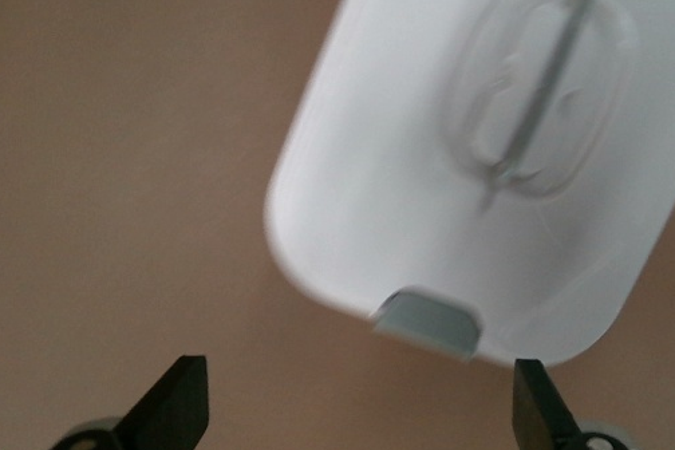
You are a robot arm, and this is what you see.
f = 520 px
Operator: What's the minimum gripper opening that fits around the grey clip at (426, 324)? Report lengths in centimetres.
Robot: 3 cm.
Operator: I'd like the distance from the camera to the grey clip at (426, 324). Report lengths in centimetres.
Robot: 30 cm.
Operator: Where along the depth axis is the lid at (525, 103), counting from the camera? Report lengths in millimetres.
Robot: 314 mm.
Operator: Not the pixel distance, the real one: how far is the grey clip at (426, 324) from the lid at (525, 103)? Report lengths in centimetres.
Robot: 14 cm.
